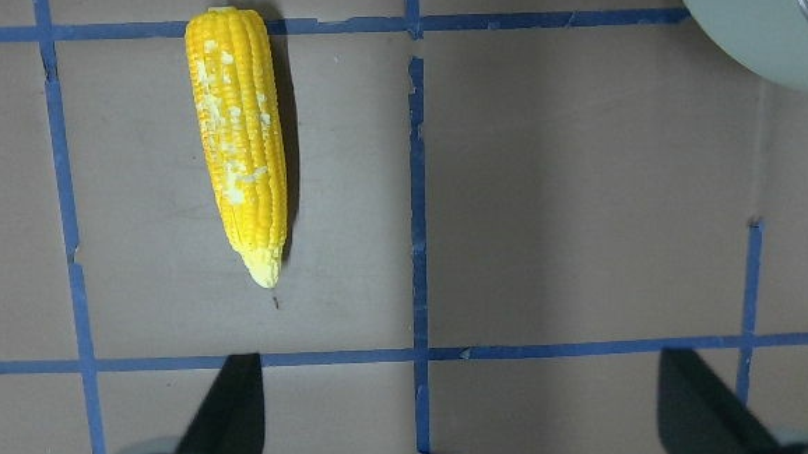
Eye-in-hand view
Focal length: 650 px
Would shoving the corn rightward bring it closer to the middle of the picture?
yes
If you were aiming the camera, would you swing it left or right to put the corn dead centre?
left
